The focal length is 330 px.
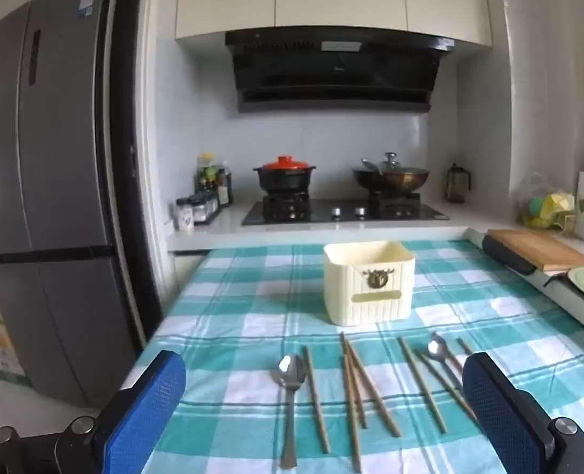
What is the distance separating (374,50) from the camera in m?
1.189

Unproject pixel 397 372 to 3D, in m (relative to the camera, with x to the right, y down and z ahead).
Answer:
(0.160, 0.208, 0.460)

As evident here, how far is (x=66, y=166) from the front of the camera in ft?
3.081

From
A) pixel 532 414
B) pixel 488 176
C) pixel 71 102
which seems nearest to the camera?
pixel 532 414

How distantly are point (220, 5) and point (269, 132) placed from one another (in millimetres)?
662

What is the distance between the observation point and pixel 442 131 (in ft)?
4.922

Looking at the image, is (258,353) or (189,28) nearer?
(258,353)

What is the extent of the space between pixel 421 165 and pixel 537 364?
50.97 inches

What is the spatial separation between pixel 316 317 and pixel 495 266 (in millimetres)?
578

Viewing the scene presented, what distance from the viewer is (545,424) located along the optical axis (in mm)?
56

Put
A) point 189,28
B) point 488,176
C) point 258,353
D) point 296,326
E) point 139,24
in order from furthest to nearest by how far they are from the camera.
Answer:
point 488,176 > point 189,28 > point 139,24 > point 296,326 > point 258,353

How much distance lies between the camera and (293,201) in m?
1.284

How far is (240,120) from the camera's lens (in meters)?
1.511

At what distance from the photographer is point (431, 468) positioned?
0.911 ft

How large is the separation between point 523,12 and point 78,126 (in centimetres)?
171.4

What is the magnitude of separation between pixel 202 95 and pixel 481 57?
1.307 m

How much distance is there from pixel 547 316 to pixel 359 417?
0.496 meters

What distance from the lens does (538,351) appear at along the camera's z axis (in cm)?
44.5

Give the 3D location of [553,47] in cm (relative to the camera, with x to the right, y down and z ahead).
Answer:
(98.5, -77.6, 83.2)

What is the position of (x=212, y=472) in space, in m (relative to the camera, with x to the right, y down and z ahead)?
(-0.098, 0.264, 0.301)

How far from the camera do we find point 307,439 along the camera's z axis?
1.144 ft

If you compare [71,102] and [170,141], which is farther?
[170,141]

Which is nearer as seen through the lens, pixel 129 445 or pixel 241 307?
pixel 129 445
